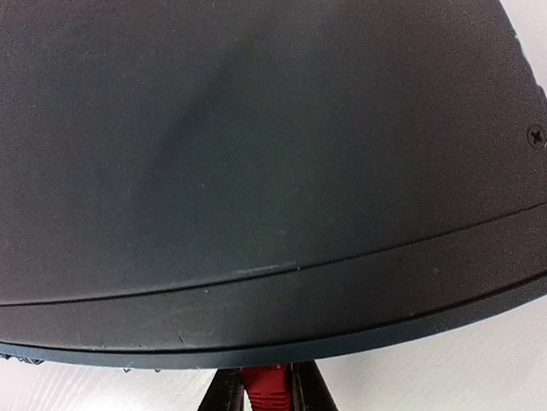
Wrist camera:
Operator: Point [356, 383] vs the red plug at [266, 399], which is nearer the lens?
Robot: the red plug at [266, 399]
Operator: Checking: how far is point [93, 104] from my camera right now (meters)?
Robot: ~0.078 meters
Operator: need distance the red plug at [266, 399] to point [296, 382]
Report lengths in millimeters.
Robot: ~9 millimeters
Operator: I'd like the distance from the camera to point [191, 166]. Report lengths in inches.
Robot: ~2.8 inches
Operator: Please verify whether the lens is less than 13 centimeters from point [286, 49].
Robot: yep
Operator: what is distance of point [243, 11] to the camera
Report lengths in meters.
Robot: ~0.069 meters
